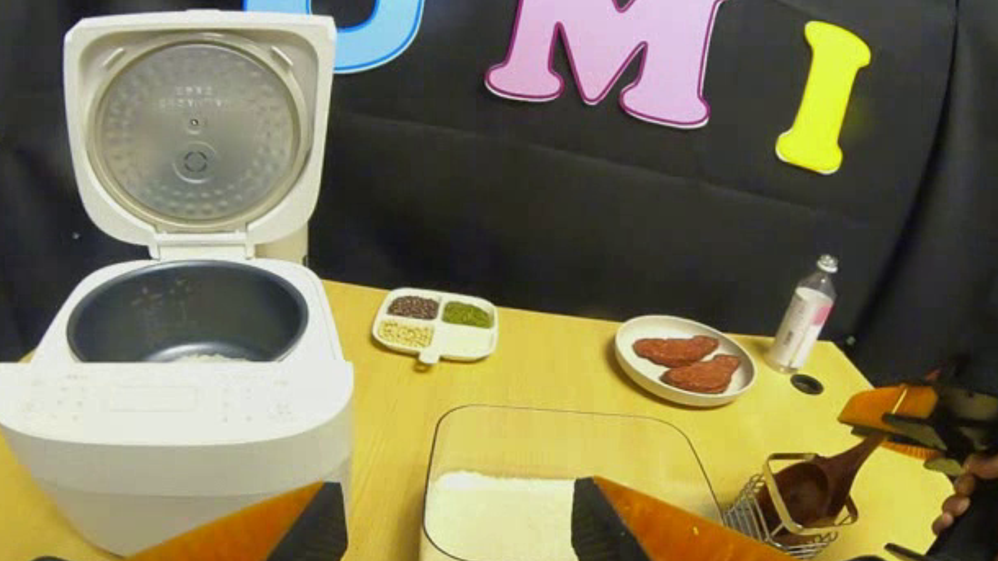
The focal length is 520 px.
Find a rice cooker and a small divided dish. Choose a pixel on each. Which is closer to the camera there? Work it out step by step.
Rice cooker: at (172, 421), depth ≈ 22.2 cm
Small divided dish: at (432, 326), depth ≈ 67.2 cm
Depths: 22.2 < 67.2
Answer: rice cooker
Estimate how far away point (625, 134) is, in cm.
72.7
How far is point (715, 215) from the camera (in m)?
0.760
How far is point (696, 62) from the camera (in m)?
0.670
